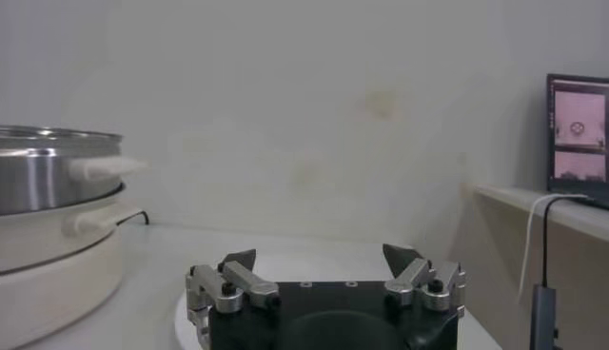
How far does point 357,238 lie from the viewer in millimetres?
747

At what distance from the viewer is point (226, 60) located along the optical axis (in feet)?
2.242

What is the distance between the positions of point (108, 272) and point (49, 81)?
0.546 metres

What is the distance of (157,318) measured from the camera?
0.402 meters

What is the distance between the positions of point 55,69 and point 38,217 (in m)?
0.554

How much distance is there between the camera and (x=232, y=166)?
721 millimetres

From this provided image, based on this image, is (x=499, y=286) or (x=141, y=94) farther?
(x=499, y=286)

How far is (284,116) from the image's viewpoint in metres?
0.701

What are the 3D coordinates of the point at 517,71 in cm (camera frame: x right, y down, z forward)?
(45.5, -23.2, 68.0)

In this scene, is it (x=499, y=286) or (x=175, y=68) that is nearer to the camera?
(x=175, y=68)

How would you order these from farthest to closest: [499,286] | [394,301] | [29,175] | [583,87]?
[499,286], [583,87], [29,175], [394,301]

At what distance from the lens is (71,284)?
0.358m

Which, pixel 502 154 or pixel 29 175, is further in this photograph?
pixel 502 154

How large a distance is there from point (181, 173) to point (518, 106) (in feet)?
2.533

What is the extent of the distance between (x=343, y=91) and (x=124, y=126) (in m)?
0.499

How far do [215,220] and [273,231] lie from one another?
0.139 metres

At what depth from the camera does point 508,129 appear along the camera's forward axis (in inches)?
27.65

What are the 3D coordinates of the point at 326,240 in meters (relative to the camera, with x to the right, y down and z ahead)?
(0.044, 0.143, 0.735)

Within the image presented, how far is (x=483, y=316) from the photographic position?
2.560 ft

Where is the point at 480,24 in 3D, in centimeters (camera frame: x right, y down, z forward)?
(36.4, -32.7, 66.2)

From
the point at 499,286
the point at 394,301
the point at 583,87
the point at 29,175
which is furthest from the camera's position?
the point at 499,286

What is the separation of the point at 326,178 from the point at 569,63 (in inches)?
22.87

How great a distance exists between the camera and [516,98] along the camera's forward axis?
0.690 m
